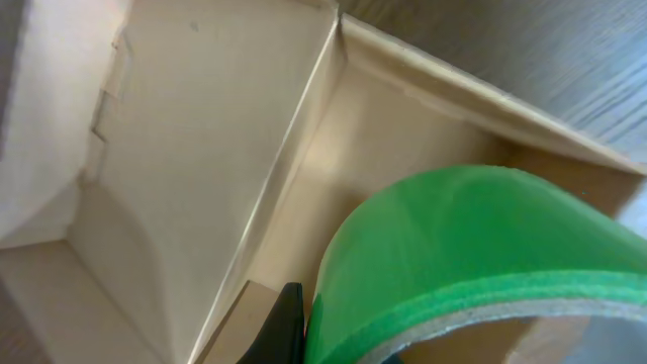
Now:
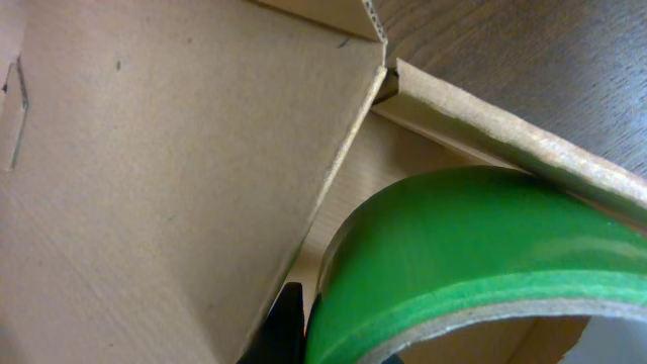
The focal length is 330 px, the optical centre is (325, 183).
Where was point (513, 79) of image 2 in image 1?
[444, 16]
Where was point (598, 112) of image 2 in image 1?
[510, 36]
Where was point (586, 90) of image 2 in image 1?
[499, 20]
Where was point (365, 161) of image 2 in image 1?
[343, 85]
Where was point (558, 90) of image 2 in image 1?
[478, 21]
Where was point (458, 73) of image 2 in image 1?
[404, 14]
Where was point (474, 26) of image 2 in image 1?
out of view
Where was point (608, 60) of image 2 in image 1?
out of view
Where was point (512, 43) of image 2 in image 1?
out of view
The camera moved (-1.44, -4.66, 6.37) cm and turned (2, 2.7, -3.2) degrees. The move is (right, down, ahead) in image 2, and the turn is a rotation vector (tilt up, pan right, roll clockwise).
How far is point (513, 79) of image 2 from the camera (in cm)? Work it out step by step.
In image 1: (444, 16)
Lens distortion: small
With the camera's turn undone = (444, 16) rotated by (-2, -2.7, 3.2) degrees = (433, 39)
Disparity in x = 433 − 513 = -80 px
Pixels from centre = 433 − 325 = 108 px
Depth = (focal length × move right − pixels from centre × move ahead) ÷ disparity = (330 × (-1.44) − 108 × 6.37) ÷ (-80) = (-475.2 − 687.96) ÷ (-80) = -1163.16 ÷ (-80) = 14.5 cm
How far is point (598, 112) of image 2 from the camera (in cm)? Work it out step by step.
In image 1: (510, 36)
Lens distortion: small
With the camera's turn undone = (510, 36) rotated by (-2, -2.7, 3.2) degrees = (495, 63)
Disparity in x = 495 − 598 = -103 px
Pixels from centre = 495 − 325 = 170 px
Depth = (focal length × move right − pixels from centre × move ahead) ÷ disparity = (330 × (-1.44) − 170 × 6.37) ÷ (-103) = (-475.2 − 1082.9) ÷ (-103) = -1558.1 ÷ (-103) = 15.1 cm
